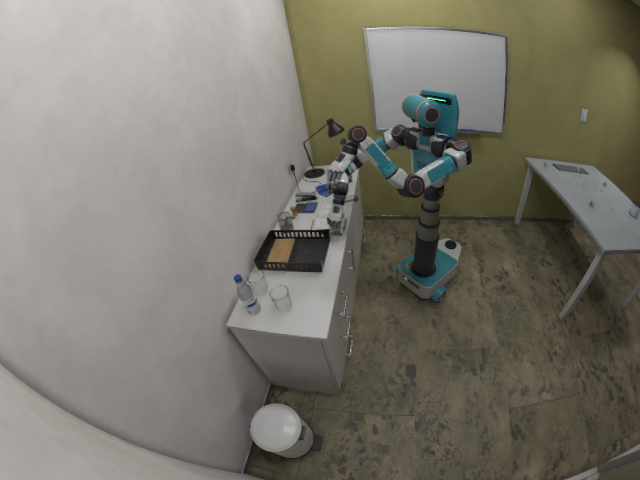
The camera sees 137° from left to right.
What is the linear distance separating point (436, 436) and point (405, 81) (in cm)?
247.5

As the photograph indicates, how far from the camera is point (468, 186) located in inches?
90.08

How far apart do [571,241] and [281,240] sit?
2.92m

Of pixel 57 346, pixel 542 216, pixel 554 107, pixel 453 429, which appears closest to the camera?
pixel 57 346

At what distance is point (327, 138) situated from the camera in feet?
7.55

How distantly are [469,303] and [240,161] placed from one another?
1813 mm

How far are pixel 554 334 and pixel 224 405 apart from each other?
2.18 m

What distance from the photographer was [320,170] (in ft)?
6.96

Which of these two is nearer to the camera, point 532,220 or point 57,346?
point 57,346

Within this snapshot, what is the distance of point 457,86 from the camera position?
1.73 metres

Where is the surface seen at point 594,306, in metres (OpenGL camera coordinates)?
(2.317, -0.561, -1.348)

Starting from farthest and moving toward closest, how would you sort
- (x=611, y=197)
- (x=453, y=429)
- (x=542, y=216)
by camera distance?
1. (x=542, y=216)
2. (x=611, y=197)
3. (x=453, y=429)

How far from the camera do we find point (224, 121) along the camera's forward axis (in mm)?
1059

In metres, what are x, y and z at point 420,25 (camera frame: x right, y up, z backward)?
(0.777, 1.659, -1.497)

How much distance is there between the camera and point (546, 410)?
97.2 cm

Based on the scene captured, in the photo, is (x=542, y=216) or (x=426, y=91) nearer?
(x=426, y=91)

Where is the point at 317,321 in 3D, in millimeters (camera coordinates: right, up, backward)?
(-10, -326, -1035)

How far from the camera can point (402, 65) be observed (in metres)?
1.74

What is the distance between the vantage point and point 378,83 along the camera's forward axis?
6.179 ft

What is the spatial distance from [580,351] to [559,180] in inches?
53.36

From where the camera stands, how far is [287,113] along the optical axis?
5.898 feet

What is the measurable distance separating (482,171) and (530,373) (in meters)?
1.80

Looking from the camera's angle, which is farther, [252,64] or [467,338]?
[467,338]
